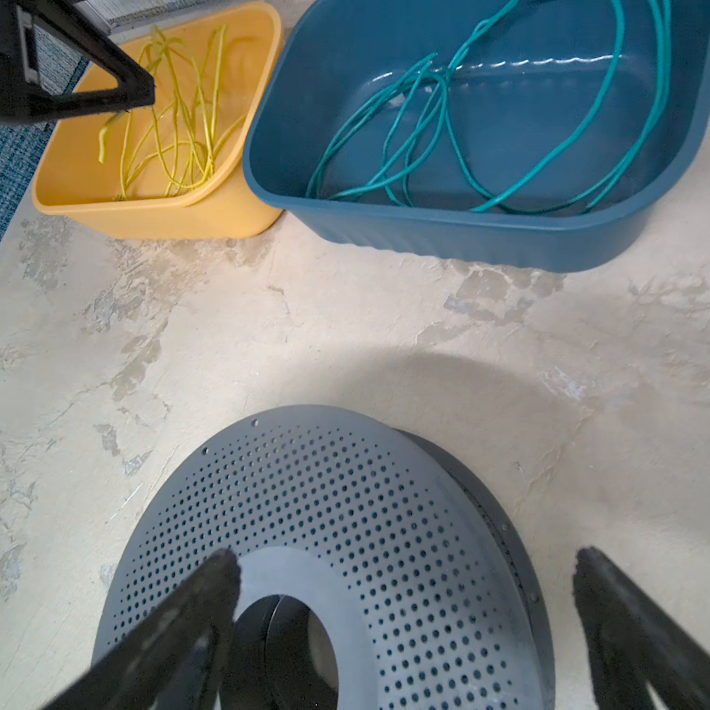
### Need the left-right offset of the blue tub @ (529, 77) wrt the fingertips.
Right: 0.085 m.

### What lateral and vertical jog brings the TCP onto the line toward the yellow tub @ (218, 210)?
Left: 0.127 m, then up: 0.044 m.

### Tell me whether the jaws would still fall short of the blue tub @ (529, 77) once pushed 0.2 m along their axis.
Yes.

### Robot self-check: advance 0.1 m in gripper direction; still short of the yellow tub @ (218, 210)?
Yes.

